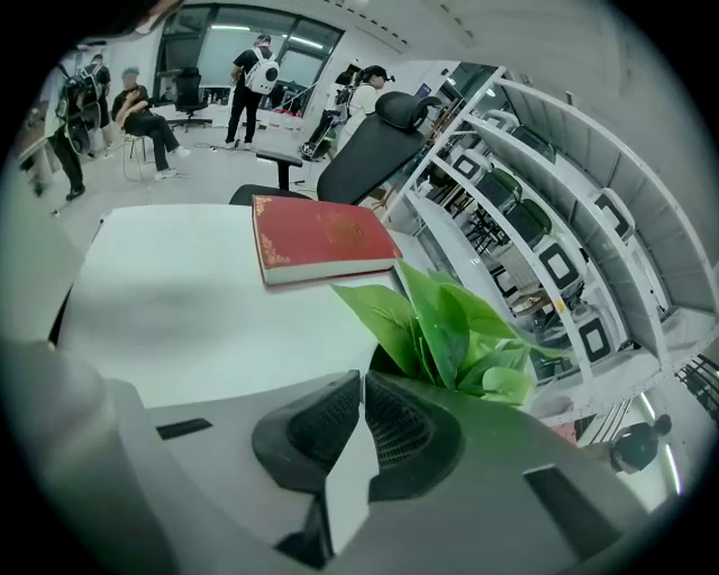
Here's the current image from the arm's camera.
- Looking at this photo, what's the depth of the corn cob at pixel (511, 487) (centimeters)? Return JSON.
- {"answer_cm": null}
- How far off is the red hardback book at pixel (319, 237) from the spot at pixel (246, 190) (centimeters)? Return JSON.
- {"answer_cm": 77.3}
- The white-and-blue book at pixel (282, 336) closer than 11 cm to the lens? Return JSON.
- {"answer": null}
